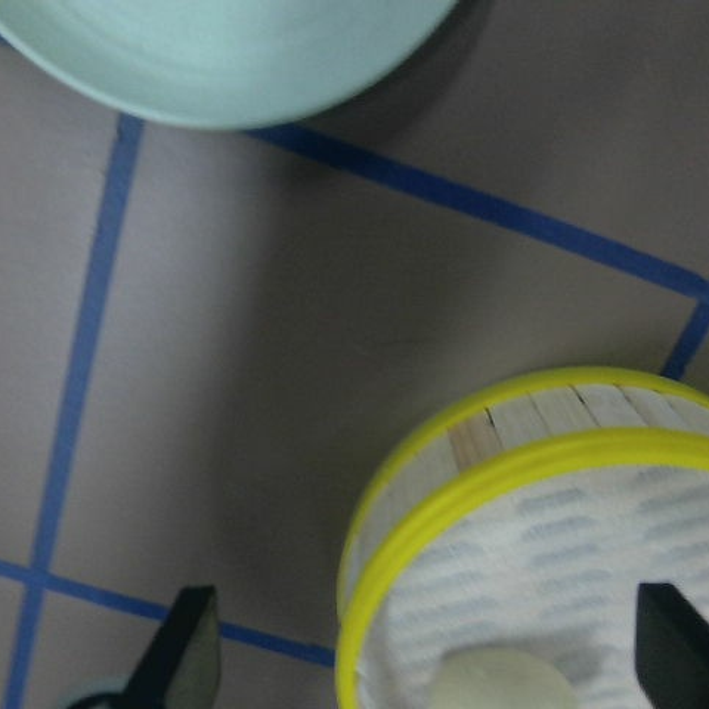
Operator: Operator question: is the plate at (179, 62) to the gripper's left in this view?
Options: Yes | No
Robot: Yes
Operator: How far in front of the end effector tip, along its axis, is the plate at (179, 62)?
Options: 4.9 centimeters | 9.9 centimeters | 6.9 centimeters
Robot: 9.9 centimeters
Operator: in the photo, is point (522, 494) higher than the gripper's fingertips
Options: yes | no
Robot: yes
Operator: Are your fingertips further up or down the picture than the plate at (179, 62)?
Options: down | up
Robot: down
